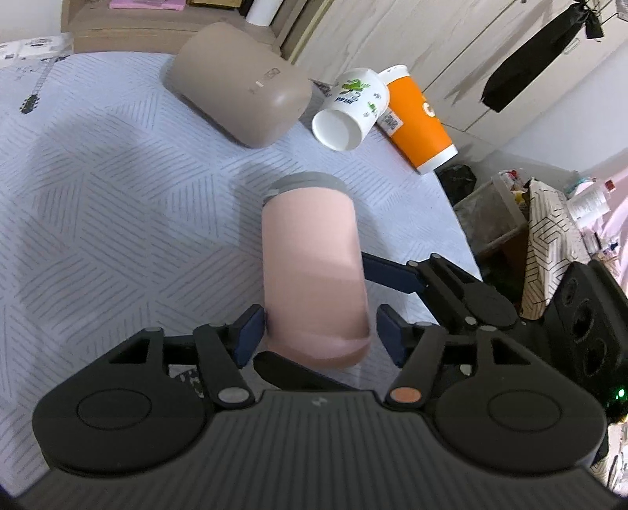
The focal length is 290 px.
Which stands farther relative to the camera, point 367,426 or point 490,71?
point 490,71

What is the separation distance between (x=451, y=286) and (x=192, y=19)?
25.28 inches

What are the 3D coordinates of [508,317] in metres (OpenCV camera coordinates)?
(0.119, 0.047, 0.150)

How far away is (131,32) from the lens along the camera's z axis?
0.352m

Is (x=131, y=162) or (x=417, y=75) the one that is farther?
(x=417, y=75)

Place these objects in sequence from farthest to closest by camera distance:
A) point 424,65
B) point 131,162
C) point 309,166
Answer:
point 424,65
point 309,166
point 131,162

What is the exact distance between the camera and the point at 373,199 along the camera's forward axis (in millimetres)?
289

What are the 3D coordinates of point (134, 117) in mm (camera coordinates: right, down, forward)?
(-150, -102, 191)

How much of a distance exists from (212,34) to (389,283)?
23.2 centimetres

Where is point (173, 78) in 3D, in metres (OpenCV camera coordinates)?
(-0.118, -0.136, 0.194)

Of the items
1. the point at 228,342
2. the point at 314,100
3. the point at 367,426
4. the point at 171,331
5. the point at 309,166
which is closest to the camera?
the point at 367,426

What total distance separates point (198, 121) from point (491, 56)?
2.634ft

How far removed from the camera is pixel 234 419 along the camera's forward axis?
0.051 metres

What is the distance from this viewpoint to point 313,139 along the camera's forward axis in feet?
0.932

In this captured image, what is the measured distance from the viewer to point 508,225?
0.862m

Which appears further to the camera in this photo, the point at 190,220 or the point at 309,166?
the point at 309,166

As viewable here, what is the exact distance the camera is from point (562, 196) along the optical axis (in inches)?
24.50

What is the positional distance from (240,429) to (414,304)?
0.755 ft

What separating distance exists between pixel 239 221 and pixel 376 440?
0.586 ft

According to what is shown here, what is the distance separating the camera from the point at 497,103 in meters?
0.620

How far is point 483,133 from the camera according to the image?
100.1cm

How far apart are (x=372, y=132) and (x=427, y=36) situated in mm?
412

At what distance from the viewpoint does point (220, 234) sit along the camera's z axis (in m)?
0.192
